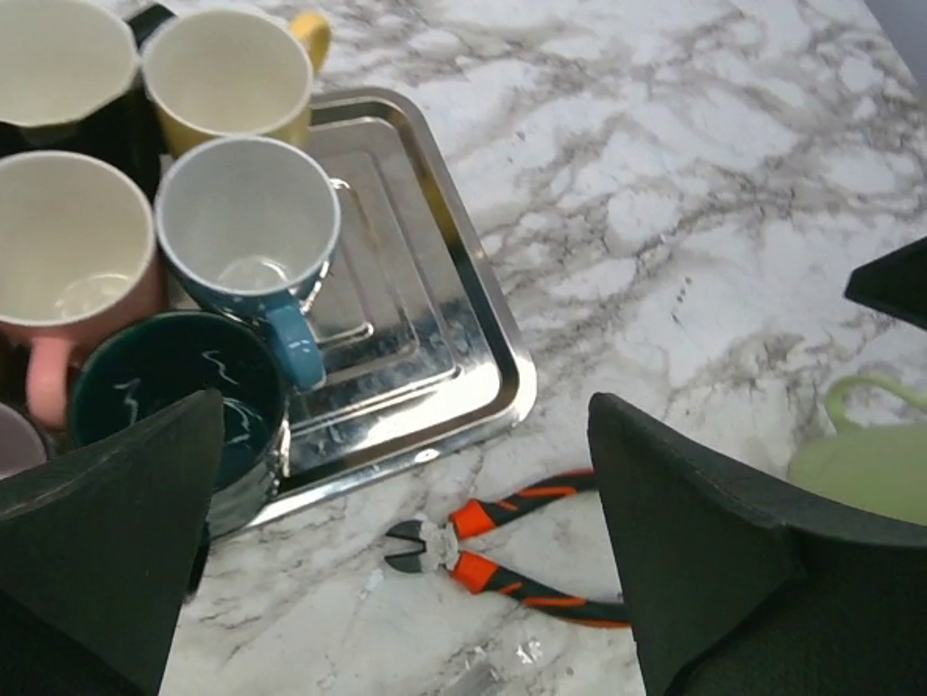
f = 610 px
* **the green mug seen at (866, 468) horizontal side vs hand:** right
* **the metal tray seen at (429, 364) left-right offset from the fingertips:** right: 0.005 metres
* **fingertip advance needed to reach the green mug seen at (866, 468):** 0.087 metres
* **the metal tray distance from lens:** 0.384 metres
